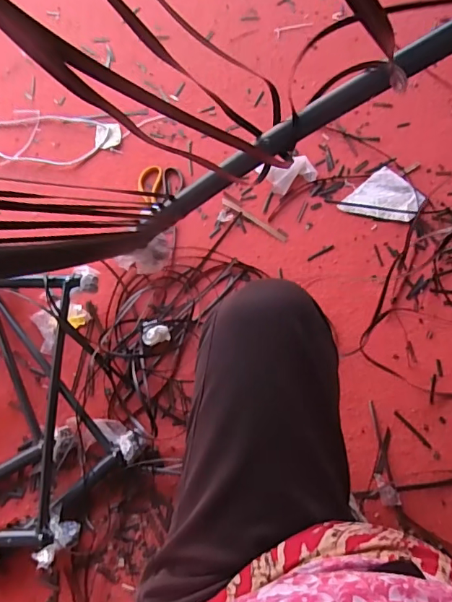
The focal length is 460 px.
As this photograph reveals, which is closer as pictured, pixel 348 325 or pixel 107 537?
pixel 107 537

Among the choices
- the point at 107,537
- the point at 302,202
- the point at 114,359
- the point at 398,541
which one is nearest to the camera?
the point at 398,541

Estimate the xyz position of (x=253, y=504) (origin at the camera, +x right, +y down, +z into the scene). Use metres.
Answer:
(0.026, 0.195, 0.445)

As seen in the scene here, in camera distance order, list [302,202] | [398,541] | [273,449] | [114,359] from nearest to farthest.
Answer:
1. [398,541]
2. [273,449]
3. [114,359]
4. [302,202]

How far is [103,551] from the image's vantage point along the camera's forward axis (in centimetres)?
80.2

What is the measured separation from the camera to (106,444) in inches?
33.10

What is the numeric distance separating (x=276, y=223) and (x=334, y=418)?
0.629 m

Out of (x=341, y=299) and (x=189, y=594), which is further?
(x=341, y=299)

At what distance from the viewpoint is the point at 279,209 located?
108.4 centimetres

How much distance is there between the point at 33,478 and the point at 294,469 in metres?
0.596

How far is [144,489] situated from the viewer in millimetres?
837

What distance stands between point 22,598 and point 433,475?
744 mm

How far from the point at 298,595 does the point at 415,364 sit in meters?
0.720

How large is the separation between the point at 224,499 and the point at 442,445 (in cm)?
59.1

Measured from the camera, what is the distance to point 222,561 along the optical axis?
0.435 m

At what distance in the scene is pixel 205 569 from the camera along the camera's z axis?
17.26 inches

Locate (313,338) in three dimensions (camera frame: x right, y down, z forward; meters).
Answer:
(0.096, 0.041, 0.510)

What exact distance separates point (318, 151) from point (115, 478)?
0.867m

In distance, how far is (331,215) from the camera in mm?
1080

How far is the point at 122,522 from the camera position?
820 mm

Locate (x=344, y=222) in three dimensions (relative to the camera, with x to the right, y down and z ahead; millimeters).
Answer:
(273, -181, 1076)

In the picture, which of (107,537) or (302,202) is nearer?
(107,537)

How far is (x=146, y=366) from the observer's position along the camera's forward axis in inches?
36.93
